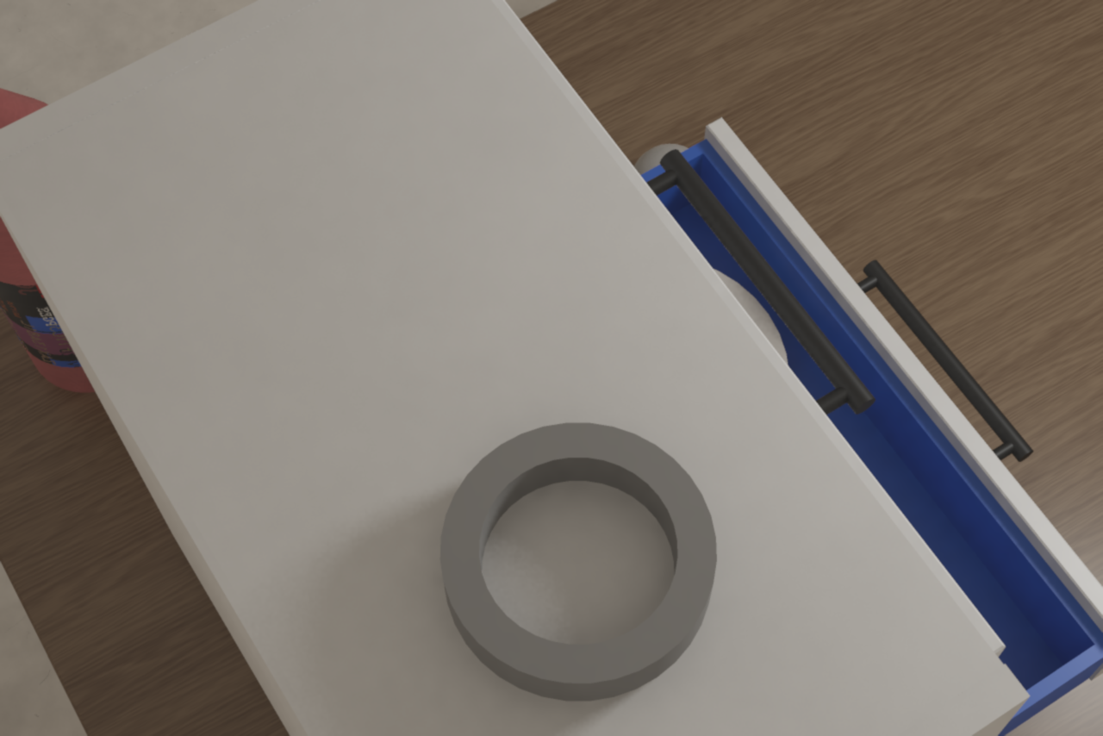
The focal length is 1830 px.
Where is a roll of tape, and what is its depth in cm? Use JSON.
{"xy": [595, 464], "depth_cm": 71.9}
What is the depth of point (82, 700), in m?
1.170
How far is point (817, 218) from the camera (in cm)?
132.4
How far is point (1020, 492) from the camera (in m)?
1.039
